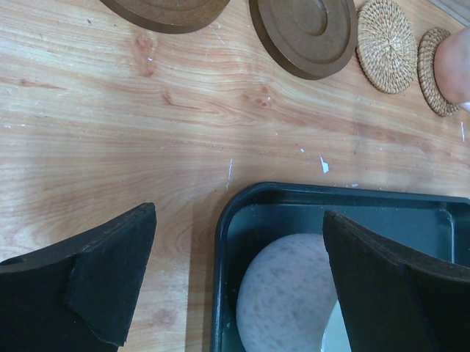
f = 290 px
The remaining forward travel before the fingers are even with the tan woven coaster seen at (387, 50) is 20.6 centimetres.
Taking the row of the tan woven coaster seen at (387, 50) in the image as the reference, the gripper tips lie below it.
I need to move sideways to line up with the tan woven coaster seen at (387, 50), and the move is 14.6 centimetres to the right.
